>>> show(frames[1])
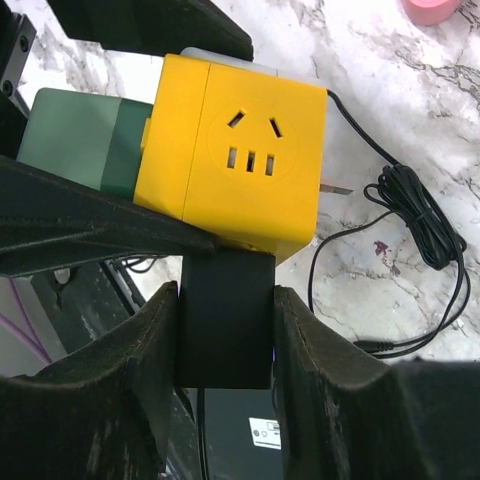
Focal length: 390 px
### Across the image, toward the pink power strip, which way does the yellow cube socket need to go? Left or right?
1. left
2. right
2

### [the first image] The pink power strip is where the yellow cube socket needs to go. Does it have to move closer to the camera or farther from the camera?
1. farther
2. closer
1

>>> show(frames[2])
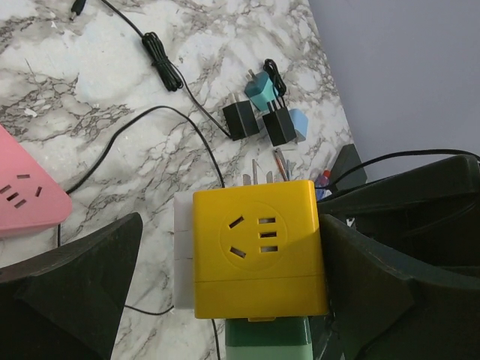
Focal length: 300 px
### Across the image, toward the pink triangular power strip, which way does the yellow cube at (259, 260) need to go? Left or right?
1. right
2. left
2

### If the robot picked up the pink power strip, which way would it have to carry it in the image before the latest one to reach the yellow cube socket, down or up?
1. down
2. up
1

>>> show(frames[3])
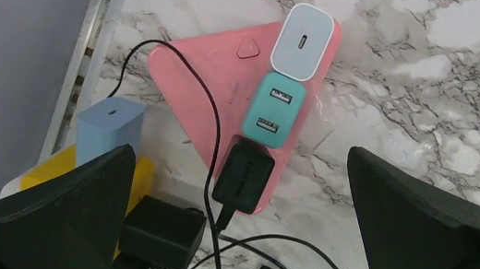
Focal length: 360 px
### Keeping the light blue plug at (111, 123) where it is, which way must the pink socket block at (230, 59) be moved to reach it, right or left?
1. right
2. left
2

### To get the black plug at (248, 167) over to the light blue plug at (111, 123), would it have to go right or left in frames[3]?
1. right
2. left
2

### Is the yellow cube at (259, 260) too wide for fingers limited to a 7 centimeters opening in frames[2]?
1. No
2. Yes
1

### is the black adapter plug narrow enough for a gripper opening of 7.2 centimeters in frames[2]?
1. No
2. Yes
2

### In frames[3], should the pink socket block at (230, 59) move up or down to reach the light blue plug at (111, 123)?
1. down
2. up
1

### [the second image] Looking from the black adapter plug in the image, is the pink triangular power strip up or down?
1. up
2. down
2

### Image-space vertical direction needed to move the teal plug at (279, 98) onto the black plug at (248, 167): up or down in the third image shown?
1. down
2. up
1

